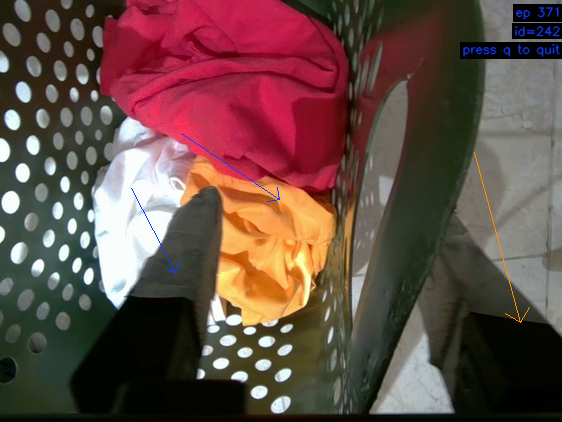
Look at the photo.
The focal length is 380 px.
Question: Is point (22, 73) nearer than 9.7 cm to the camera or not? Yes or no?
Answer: No.

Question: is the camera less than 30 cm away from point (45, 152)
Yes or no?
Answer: Yes.

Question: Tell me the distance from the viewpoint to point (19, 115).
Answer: Roughly 18.8 cm.

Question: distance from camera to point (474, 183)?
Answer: Maybe 38.9 cm.

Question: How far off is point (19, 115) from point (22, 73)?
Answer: Somewhere around 2.1 cm.

